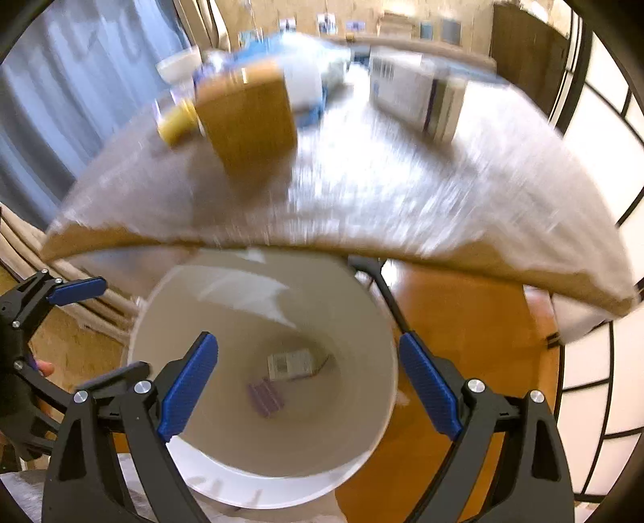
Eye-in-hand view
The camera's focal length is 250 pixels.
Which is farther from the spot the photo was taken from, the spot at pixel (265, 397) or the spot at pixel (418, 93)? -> The spot at pixel (265, 397)
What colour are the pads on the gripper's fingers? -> The pads on the gripper's fingers are blue.
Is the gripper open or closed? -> The gripper is open.
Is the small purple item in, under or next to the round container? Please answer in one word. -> In
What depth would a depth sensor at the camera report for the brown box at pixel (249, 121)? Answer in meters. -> 0.130 metres
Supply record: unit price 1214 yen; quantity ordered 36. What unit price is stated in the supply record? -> 1214 yen
